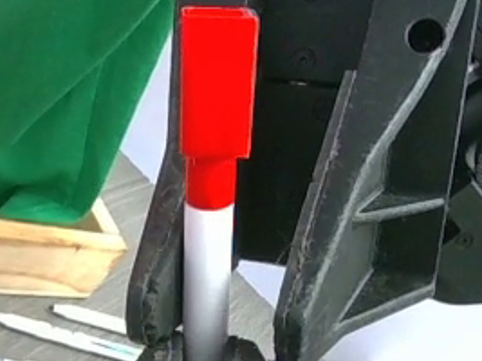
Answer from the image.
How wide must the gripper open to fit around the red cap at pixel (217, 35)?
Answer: 1.2 cm
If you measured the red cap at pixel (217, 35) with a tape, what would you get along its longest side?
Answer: 3.3 cm
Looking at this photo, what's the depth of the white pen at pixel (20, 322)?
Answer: 44.9 cm
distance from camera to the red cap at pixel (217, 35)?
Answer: 11.1 cm
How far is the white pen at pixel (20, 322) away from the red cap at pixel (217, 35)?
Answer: 36.6 cm
